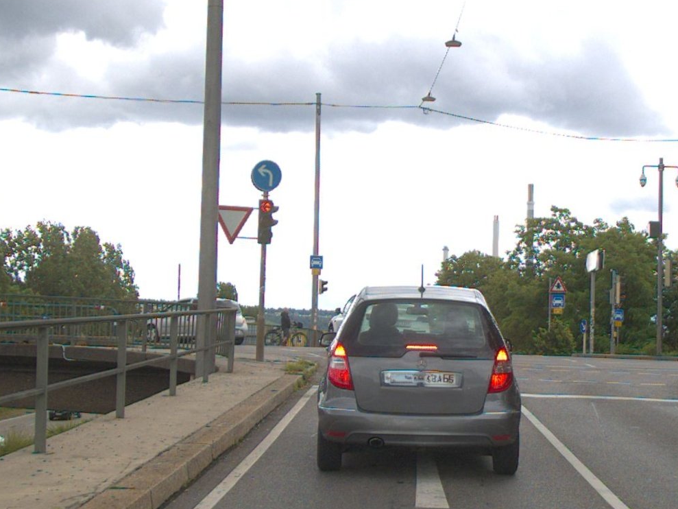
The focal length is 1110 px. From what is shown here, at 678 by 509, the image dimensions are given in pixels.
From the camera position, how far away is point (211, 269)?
61.5 feet

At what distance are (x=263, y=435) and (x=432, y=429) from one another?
10.9 feet

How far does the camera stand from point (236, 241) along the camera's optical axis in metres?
22.4

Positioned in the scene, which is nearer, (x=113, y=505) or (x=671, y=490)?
(x=113, y=505)

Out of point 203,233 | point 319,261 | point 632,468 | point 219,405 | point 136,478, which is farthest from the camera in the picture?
point 319,261

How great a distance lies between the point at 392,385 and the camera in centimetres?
899

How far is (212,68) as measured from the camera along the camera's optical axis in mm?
19016

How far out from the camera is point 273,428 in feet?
40.4

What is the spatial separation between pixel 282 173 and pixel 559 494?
587 inches

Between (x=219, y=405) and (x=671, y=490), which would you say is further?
(x=219, y=405)

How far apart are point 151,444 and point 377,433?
2.01 metres

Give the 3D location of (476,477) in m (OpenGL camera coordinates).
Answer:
(1.15, -1.77, -9.14)

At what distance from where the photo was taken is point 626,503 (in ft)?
26.6

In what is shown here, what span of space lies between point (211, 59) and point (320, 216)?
34751 mm

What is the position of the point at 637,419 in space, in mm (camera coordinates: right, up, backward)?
(3940, -2073, -14304)

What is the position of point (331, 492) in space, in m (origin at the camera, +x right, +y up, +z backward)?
(-0.06, -1.74, -8.50)

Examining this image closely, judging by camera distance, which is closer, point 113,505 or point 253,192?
point 113,505

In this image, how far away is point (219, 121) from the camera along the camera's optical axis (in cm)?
1898

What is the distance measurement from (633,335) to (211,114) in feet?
145

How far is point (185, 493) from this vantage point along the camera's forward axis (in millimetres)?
8210

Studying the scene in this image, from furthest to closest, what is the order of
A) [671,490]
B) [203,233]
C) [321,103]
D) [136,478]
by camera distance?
[321,103], [203,233], [671,490], [136,478]

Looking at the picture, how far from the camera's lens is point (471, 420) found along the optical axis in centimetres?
886

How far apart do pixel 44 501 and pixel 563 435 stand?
685 centimetres
